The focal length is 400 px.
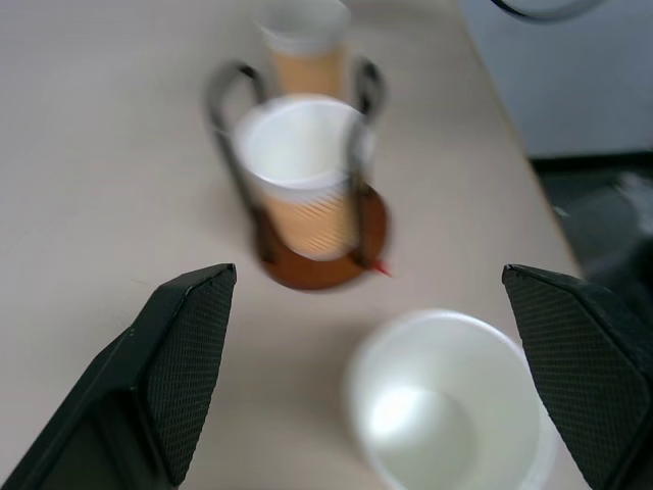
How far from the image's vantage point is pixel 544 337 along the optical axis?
0.281 ft

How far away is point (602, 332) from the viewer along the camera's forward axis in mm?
66

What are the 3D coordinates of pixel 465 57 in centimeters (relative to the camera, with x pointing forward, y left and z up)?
(38.9, -13.6, 18.6)

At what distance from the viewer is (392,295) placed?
26.0cm

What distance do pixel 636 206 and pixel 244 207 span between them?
1.246 feet

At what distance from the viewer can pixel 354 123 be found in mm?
222

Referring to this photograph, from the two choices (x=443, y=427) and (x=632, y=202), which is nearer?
(x=443, y=427)

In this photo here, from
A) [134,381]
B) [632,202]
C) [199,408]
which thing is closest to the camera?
[134,381]

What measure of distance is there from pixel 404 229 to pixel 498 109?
15.5 cm

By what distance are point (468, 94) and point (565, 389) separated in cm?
33.8

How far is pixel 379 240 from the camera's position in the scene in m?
0.279

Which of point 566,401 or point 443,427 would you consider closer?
point 566,401

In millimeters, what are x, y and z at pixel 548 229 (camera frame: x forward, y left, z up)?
(273, -152, 12)

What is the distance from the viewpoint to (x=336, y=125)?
9.23 inches

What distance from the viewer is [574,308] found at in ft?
0.241

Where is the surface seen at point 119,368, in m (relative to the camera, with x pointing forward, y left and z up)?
(0.060, 0.031, -0.018)

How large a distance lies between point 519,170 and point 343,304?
6.79 inches

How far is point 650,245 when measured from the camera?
38.2 cm

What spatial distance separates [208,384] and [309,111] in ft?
0.617

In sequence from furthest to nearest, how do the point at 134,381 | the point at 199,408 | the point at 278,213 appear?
the point at 278,213 → the point at 199,408 → the point at 134,381

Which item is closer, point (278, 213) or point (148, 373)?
point (148, 373)

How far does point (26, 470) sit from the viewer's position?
0.166 feet

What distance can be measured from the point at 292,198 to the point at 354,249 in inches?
2.77
